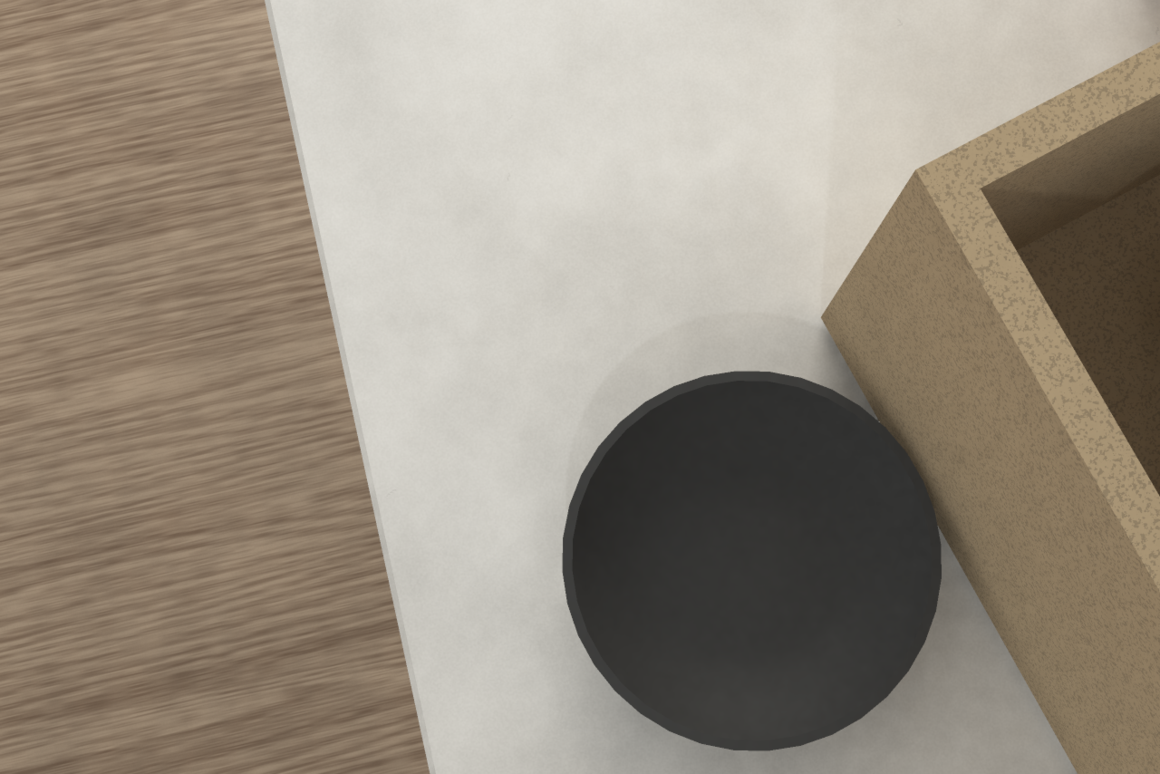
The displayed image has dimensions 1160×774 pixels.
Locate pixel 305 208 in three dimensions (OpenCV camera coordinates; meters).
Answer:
(-0.188, -0.122, 1.268)

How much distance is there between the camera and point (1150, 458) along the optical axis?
0.574 m

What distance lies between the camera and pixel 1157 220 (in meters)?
0.586

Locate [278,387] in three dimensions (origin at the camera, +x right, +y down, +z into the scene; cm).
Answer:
(-20.3, 0.0, 124.9)

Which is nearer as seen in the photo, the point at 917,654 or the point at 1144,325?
the point at 917,654

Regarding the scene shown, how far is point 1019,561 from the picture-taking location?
1.646 feet

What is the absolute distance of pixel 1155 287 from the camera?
1.910ft

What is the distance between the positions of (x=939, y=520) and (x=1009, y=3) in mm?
172

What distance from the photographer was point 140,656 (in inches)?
48.04

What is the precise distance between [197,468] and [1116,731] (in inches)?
33.34

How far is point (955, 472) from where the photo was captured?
519 millimetres

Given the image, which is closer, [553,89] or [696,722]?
[696,722]

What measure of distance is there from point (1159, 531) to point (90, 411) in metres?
0.959

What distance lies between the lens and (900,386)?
1.740 ft

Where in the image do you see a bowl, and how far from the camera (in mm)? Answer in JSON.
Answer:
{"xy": [751, 560], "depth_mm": 570}

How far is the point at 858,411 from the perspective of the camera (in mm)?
554

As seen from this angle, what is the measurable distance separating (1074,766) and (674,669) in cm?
12.5
